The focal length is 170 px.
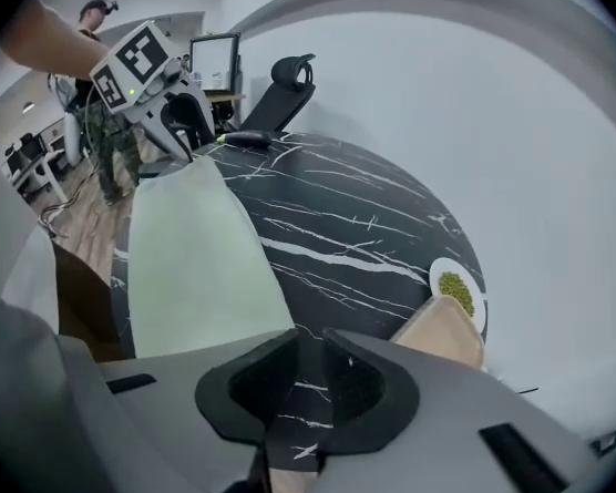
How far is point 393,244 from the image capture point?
0.917 feet

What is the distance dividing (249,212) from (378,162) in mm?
486

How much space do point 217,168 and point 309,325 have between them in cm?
36.4

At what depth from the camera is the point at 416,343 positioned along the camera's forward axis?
13.6cm

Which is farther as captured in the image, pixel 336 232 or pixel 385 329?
pixel 336 232

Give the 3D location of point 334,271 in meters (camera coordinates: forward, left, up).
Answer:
(0.223, -0.035, -0.035)

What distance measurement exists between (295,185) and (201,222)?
0.631 feet

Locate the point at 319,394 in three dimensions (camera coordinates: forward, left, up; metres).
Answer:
(0.133, -0.011, -0.147)

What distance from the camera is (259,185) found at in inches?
12.25

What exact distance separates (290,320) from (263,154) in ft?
1.32

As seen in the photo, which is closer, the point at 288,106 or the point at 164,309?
the point at 164,309

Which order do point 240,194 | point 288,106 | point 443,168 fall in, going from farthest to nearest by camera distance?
point 288,106 → point 443,168 → point 240,194

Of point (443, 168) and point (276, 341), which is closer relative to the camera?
point (276, 341)

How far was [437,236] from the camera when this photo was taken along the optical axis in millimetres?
326

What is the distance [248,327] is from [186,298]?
78mm

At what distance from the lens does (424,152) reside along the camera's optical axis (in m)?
0.51

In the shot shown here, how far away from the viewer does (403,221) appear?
1.082 ft

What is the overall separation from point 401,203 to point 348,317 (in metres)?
0.33

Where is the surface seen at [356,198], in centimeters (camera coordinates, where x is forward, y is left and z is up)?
(34.2, -10.3, 10.2)

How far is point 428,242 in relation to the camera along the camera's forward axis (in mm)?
306

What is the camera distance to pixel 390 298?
8.36 inches

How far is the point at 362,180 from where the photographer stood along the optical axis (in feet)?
1.32

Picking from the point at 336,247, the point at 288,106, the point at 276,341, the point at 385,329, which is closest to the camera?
the point at 276,341
